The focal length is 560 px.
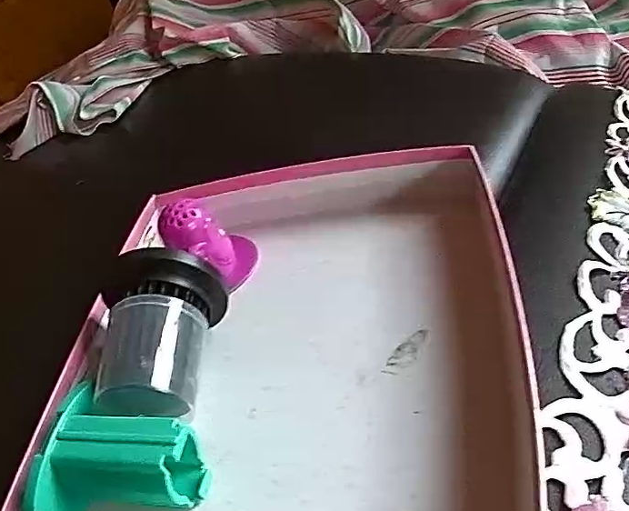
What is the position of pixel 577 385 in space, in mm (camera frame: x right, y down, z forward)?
(106, 42, 200)

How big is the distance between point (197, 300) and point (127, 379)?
0.159 feet

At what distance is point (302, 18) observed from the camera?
2.028ft

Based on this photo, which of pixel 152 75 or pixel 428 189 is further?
pixel 152 75

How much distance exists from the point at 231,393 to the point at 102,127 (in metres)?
0.42

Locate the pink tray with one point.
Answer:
[503, 230]

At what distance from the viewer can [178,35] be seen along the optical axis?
617 millimetres

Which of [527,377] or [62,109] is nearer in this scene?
[527,377]

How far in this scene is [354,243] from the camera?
11.42 inches

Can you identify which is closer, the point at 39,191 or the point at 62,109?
the point at 39,191

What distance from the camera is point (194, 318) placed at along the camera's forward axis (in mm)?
228

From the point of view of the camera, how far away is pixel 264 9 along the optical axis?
651mm

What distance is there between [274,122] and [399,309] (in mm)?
246

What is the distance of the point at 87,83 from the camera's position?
0.63 meters

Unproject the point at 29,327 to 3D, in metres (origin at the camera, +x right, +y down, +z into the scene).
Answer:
(-0.180, 0.040, 0.322)

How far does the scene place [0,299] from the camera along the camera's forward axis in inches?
14.15

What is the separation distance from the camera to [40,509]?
17.0cm

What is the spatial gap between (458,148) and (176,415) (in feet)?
0.63
